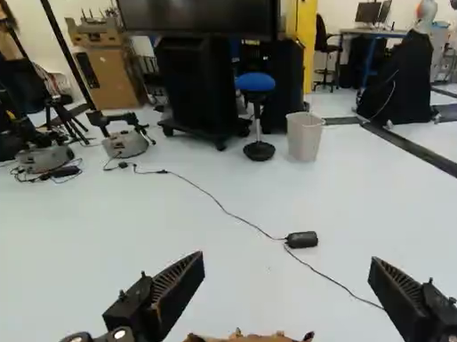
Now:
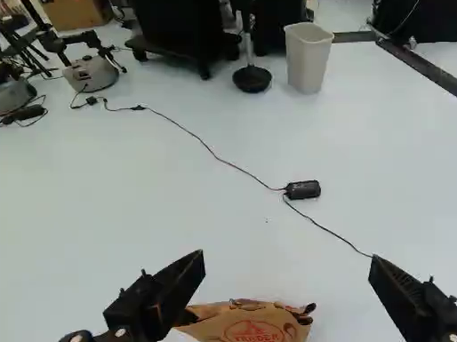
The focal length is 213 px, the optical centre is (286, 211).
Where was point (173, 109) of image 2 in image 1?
[192, 173]
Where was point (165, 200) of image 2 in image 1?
[178, 247]
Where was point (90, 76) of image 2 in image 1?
[124, 146]
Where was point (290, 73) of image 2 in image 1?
[290, 147]
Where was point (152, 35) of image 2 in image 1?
[179, 116]
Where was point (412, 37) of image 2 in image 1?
[389, 120]
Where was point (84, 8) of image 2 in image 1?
[124, 94]
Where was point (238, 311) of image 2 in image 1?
[243, 339]
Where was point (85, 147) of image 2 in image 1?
[112, 201]
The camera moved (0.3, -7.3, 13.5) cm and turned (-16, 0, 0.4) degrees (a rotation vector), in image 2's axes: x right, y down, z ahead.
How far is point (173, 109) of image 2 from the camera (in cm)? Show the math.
Same point in image 1: (192, 173)
Lens distortion: small
Corrected for the turn = (192, 173) rotated by (16, 0, -0.4) degrees = (182, 107)
Shift in x = 182 - 173 = 9 px, too small to triangulate
Depth by eye ~ 158.3 cm
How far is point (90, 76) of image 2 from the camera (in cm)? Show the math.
Same point in image 1: (124, 146)
Lens distortion: too large to triangulate
Depth by eye ~ 160.7 cm
